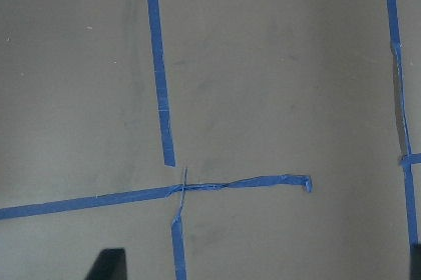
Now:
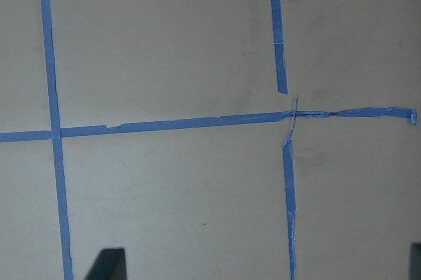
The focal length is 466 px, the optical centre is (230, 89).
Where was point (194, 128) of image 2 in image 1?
[69, 211]
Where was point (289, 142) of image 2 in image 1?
[178, 219]
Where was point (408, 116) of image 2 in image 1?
[303, 183]
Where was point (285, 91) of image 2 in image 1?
[172, 163]
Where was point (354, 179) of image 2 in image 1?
[250, 255]
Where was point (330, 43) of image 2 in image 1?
[220, 109]
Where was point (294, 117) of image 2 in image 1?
[183, 192]
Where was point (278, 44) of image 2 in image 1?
[163, 111]
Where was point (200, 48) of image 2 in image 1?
[74, 118]
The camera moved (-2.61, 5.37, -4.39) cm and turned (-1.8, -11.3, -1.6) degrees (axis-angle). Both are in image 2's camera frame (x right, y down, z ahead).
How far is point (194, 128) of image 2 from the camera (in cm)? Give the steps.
In image 1: (69, 211)
Lens distortion: small
Corrected for the turn = (69, 211) rotated by (1.8, 11.3, 1.6) degrees = (164, 187)
Shift in y = 187 - 128 = 59 px
Pixels from centre = 187 - 89 = 98 px
Depth = (focal length * move down - pixels from centre * move ahead) / shift = (466 * 5.37 - 98 * (-4.39)) / 59 = (2502.42 - (-430.22)) / 59 = 2932.64 / 59 = 49.7 cm
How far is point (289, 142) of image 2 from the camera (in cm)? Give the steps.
In image 1: (178, 219)
Lens distortion: small
Corrected for the turn = (178, 219) rotated by (1.8, 11.3, 1.6) degrees = (267, 203)
Shift in y = 203 - 142 = 61 px
Pixels from centre = 203 - 89 = 114 px
Depth = (focal length * move down - pixels from centre * move ahead) / shift = (466 * 5.37 - 114 * (-4.39)) / 61 = (2502.42 - (-500.46)) / 61 = 3002.88 / 61 = 49.2 cm
